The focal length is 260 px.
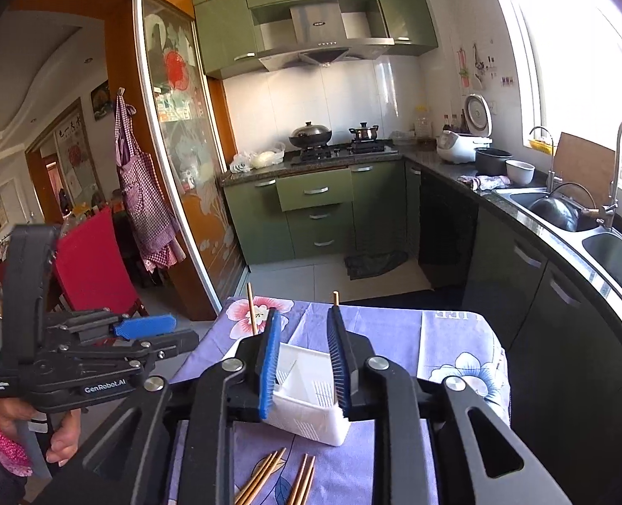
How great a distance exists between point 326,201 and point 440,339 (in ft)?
4.321

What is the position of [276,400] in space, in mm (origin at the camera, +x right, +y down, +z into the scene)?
(-35, 152, 231)

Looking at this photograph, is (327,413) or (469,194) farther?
(469,194)

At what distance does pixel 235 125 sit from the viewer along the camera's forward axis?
6.444 ft

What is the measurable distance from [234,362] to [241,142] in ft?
7.463

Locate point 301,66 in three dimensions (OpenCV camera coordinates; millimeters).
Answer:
(-66, -1542, 1723)

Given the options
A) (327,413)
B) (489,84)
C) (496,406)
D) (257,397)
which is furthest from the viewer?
(489,84)

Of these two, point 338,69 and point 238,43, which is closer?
point 238,43

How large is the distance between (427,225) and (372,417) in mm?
1488

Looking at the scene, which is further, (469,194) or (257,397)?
(469,194)

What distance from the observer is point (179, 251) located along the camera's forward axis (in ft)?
4.291

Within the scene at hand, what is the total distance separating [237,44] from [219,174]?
1.012 meters

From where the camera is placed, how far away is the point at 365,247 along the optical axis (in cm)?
192.9

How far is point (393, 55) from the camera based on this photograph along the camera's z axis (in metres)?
1.639

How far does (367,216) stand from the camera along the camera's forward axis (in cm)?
179.1

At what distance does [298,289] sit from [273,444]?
152.0 cm

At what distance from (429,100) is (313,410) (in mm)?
2345

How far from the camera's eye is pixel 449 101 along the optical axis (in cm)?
148.5

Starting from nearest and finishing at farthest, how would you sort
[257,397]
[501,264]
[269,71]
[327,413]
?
[257,397], [327,413], [501,264], [269,71]

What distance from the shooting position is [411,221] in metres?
1.702

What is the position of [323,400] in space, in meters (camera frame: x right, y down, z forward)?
(0.012, 0.138, 0.210)

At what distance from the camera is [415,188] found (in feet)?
4.884

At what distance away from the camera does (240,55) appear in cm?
136.3
